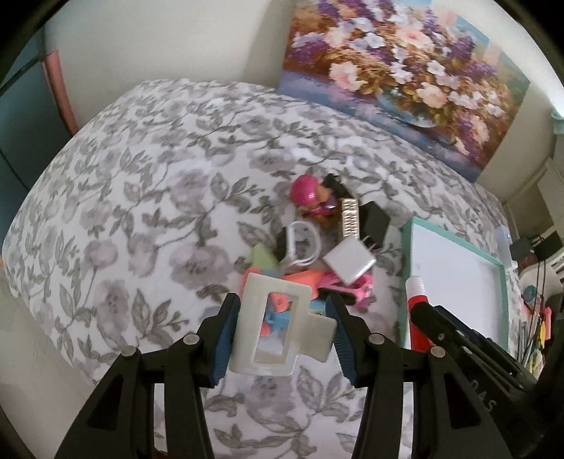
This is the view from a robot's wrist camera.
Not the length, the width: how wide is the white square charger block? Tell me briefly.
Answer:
43 mm
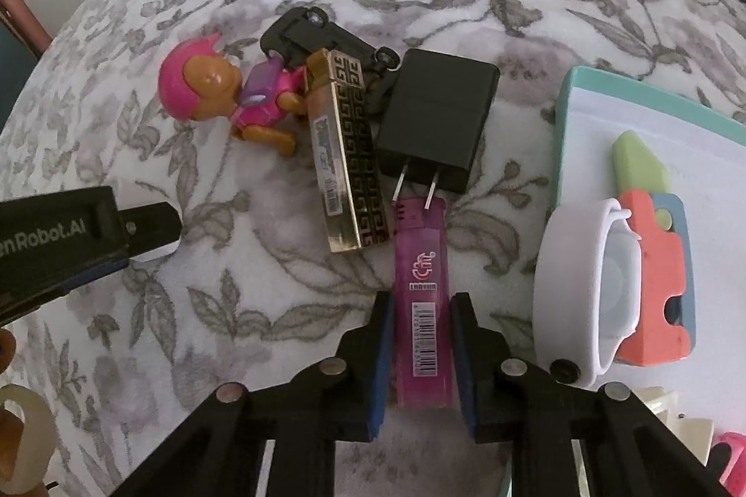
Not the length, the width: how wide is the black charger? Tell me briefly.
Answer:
36 mm
